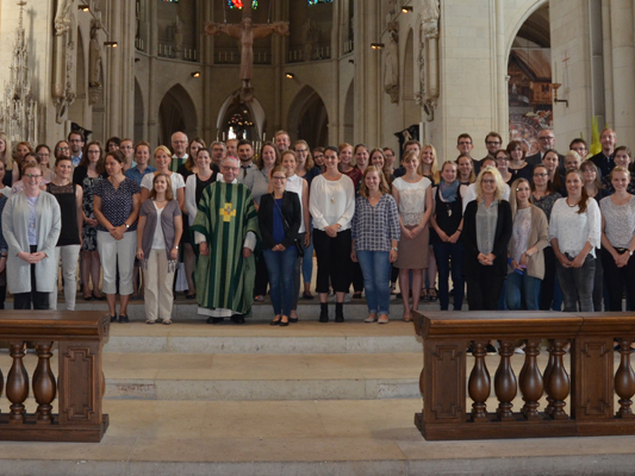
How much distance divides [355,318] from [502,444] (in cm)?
374

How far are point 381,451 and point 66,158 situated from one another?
13.5 feet

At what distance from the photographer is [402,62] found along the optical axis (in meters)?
19.5

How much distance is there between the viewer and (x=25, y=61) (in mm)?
15176

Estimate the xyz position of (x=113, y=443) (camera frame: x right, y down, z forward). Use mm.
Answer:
(-1093, 1103, 4073)

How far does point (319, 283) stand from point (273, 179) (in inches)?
46.3

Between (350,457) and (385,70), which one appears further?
(385,70)

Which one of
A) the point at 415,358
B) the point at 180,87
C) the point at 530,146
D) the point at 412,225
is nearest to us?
the point at 415,358

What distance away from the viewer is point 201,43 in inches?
1301

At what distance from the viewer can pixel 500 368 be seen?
4.26 m

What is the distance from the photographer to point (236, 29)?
27172mm

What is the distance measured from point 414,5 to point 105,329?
15318 millimetres

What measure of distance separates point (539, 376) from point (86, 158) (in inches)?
197

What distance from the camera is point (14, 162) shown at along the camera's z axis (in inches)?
288

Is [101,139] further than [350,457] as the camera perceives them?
Yes

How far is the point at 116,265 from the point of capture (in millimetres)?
7278

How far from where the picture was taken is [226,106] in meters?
33.6

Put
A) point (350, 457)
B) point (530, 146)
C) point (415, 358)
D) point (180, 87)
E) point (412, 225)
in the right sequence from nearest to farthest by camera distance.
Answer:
point (350, 457)
point (415, 358)
point (412, 225)
point (530, 146)
point (180, 87)

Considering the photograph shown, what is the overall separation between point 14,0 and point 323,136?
2126cm

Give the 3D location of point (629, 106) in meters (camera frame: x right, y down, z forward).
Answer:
(4.37, -1.85, 11.09)

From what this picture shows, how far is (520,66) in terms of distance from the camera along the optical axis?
20663 millimetres

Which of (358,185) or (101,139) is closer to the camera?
(358,185)

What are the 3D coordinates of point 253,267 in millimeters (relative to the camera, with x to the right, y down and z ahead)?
(-611, 276, 7261)
